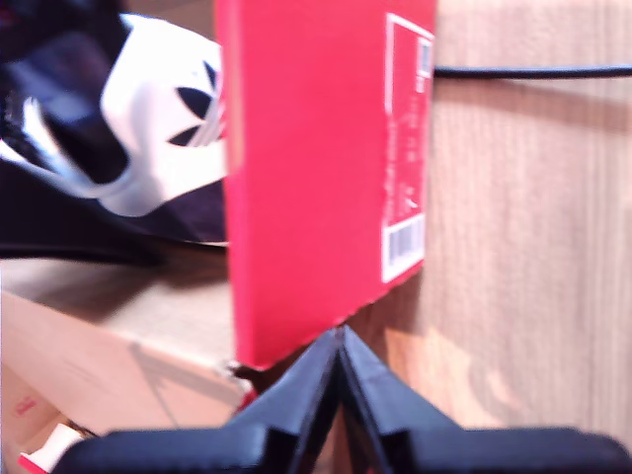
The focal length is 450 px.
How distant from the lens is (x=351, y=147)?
13.0cm

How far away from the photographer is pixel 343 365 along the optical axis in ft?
0.364

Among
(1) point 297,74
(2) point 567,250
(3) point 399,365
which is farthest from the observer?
(3) point 399,365

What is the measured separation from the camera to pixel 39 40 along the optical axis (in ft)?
0.446

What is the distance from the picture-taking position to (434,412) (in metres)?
0.084

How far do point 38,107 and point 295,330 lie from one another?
0.398 ft

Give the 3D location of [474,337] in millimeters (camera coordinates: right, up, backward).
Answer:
(63, -39, -191)

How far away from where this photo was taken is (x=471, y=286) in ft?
0.620

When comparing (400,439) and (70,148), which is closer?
(400,439)

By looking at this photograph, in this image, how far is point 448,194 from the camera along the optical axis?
188 mm

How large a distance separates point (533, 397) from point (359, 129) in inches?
5.14

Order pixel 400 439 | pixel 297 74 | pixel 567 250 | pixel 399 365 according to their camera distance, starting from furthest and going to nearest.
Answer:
pixel 399 365
pixel 567 250
pixel 297 74
pixel 400 439

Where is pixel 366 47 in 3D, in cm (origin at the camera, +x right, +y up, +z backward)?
(1.1, 5.8, -13.0)

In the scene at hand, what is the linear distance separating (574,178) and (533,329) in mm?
60

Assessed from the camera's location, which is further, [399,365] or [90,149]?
[399,365]

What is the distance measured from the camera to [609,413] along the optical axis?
0.167 metres

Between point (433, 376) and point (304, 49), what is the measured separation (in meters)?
0.155

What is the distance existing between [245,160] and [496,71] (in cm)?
12.1

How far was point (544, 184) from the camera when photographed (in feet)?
0.551

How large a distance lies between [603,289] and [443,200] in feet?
0.221

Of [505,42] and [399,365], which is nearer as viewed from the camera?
[505,42]

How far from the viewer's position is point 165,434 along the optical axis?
0.191 feet

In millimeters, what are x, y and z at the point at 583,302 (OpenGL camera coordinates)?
(95, -21, -167)
